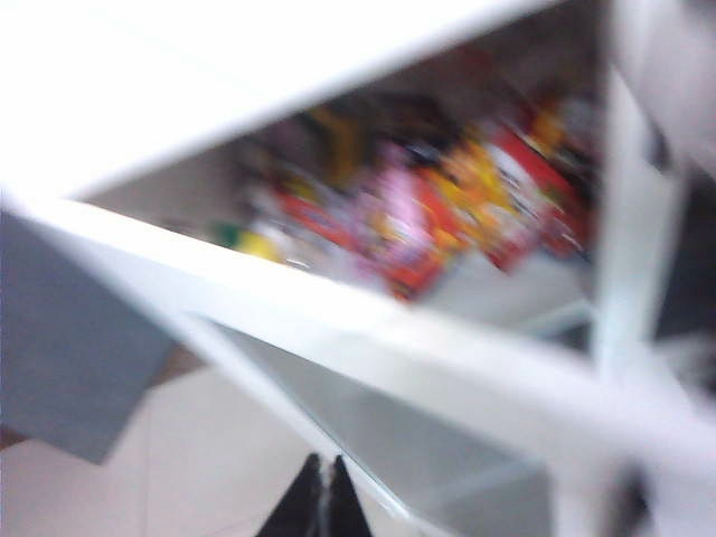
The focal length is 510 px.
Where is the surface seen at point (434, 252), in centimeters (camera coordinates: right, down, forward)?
(8.3, -2.2, 62.3)

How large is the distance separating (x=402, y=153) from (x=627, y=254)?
308mm

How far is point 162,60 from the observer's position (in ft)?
0.89

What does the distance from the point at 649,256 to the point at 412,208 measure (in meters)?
0.26

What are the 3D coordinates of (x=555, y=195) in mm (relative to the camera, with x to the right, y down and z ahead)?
(226, -90, 613)

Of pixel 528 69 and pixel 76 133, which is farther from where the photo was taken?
pixel 528 69

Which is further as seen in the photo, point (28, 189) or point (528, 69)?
point (528, 69)

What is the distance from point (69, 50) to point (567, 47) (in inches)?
28.69

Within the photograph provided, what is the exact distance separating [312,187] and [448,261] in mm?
219

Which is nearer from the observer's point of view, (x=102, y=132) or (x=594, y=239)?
(x=102, y=132)

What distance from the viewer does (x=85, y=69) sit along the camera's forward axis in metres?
0.27

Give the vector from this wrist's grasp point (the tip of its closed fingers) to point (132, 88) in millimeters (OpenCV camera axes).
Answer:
(-119, -137, 183)

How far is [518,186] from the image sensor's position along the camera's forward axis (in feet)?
2.07

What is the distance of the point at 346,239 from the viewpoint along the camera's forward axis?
2.383ft

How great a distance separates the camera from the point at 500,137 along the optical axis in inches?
26.91

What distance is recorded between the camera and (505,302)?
25.12 inches

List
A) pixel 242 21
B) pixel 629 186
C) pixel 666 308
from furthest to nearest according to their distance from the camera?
pixel 666 308
pixel 629 186
pixel 242 21

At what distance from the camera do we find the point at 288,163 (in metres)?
0.71

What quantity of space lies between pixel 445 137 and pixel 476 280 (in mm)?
246

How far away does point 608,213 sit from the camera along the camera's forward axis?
45.4 cm

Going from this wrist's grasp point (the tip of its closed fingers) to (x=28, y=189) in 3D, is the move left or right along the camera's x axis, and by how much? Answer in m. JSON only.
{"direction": "left", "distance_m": 0.197}

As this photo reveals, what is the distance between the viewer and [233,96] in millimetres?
293

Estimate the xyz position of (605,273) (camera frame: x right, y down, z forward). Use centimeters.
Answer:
(24.7, 0.4, 52.9)

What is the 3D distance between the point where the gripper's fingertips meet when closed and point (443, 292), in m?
0.59

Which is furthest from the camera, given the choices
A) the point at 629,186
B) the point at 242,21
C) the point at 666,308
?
the point at 666,308

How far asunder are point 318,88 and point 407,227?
0.33 meters
